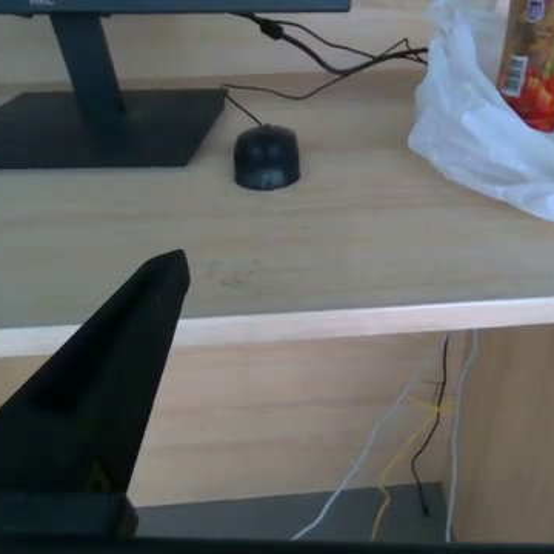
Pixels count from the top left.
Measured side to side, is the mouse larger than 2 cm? Yes
